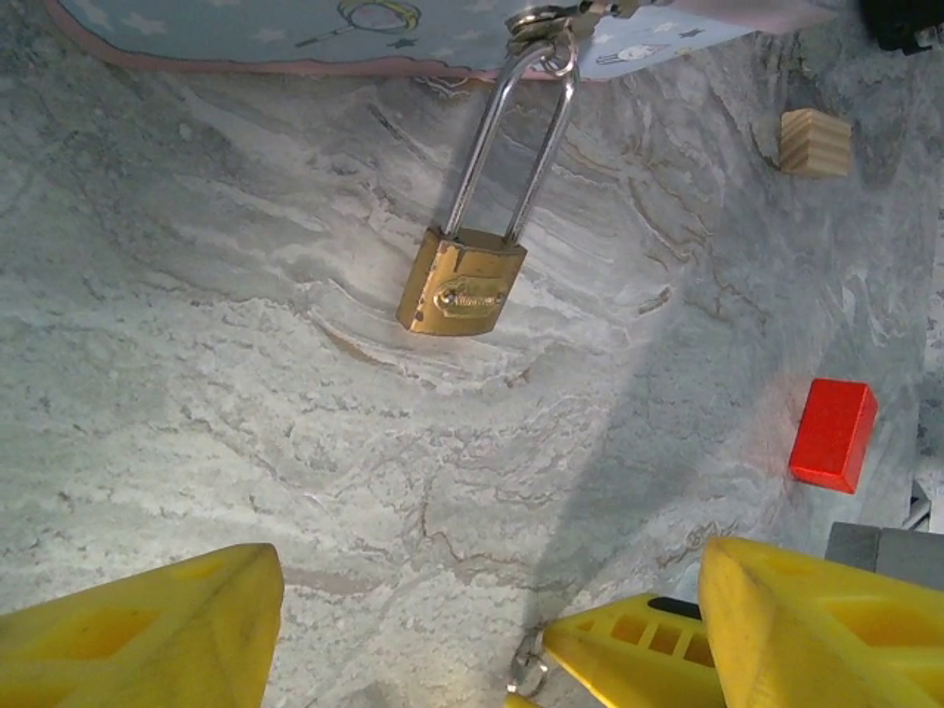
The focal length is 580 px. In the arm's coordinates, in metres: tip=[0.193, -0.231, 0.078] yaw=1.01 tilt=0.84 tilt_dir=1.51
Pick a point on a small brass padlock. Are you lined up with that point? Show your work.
Small brass padlock: pixel (460, 288)
Spot straight below the gripper: (291, 480)
Offset right in the picture ~ 0.037 m
Offset up in the picture ~ 0.047 m
Picture right, in the arm's axes = (cos(yaw), sin(yaw)) = (cos(1.01), sin(1.01)) = (0.532, 0.847)
Picture up, in the arm's axes = (-sin(yaw), cos(yaw)) = (-0.847, 0.532)
Move = offset right * picture right + offset up * picture up = 0.037 * (0.532, 0.847) + 0.047 * (-0.847, 0.532) = (-0.020, 0.056) m
Target = tip + move = (0.193, -0.231) + (-0.020, 0.056) = (0.173, -0.175) m
Distance to move = sqrt((-0.020)**2 + 0.056**2) = 0.059 m
Lined up (within 0.02 m)? 0.059 >= 0.02, so no
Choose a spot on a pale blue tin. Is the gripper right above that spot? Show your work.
Pale blue tin: pixel (295, 31)
Spot straight below the gripper: (291, 480)
Offset right in the picture ~ -0.008 m
Offset up in the picture ~ 0.094 m
Picture right, in the arm's axes = (cos(yaw), sin(yaw)) = (cos(1.01), sin(1.01)) = (0.532, 0.847)
Picture up, in the arm's axes = (-sin(yaw), cos(yaw)) = (-0.847, 0.532)
Move = offset right * picture right + offset up * picture up = -0.008 * (0.532, 0.847) + 0.094 * (-0.847, 0.532) = (-0.084, 0.043) m
Target = tip + move = (0.193, -0.231) + (-0.084, 0.043) = (0.109, -0.188) m
Distance to move = sqrt((-0.084)**2 + 0.043**2) = 0.094 m
Lined up (within 0.02 m)? 0.094 >= 0.02, so no
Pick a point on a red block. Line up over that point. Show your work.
Red block: pixel (832, 432)
Spot straight below the gripper: (291, 480)
Offset right in the picture ~ 0.322 m
Offset up in the picture ~ -0.035 m, ignoring height (the point only appears above the landing spot because of the viewpoint)
Picture right, in the arm's axes = (cos(yaw), sin(yaw)) = (cos(1.01), sin(1.01)) = (0.532, 0.847)
Picture up, in the arm's axes = (-sin(yaw), cos(yaw)) = (-0.847, 0.532)
Move = offset right * picture right + offset up * picture up = 0.322 * (0.532, 0.847) + (-0.035) * (-0.847, 0.532) = (0.201, 0.254) m
Target = tip + move = (0.193, -0.231) + (0.201, 0.254) = (0.394, 0.023) m
Distance to move = sqrt(0.201**2 + 0.254**2) = 0.324 m
Already lined up (within 0.02 m)? 0.324 >= 0.02, so no
